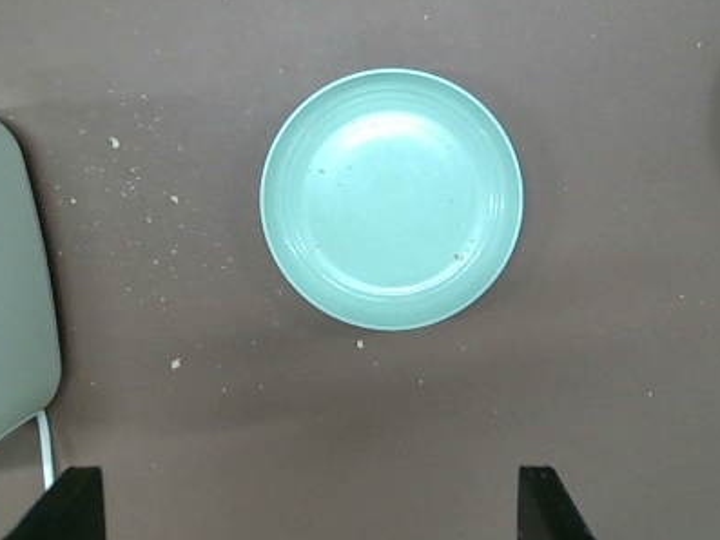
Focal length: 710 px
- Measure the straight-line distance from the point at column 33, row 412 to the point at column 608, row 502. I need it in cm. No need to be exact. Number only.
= 46
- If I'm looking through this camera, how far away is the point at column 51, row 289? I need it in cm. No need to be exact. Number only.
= 57
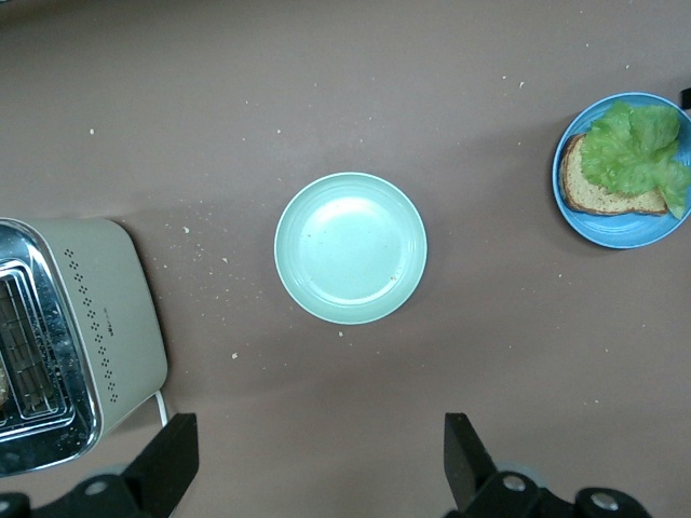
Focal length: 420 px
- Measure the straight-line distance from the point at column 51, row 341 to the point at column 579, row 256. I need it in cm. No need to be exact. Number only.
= 63
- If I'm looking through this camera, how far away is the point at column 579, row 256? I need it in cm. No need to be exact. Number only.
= 57
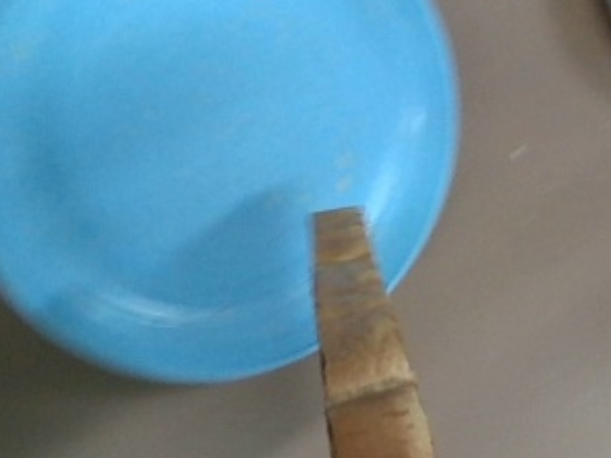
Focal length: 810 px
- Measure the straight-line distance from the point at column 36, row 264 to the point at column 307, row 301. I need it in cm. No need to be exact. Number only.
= 12
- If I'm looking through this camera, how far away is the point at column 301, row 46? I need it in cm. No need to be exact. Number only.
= 34
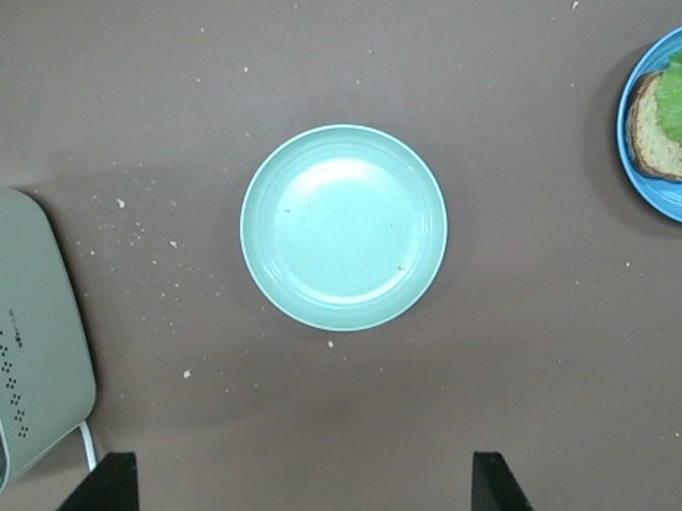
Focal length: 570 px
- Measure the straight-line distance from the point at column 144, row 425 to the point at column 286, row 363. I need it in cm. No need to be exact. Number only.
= 16
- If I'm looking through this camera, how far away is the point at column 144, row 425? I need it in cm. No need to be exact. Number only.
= 59
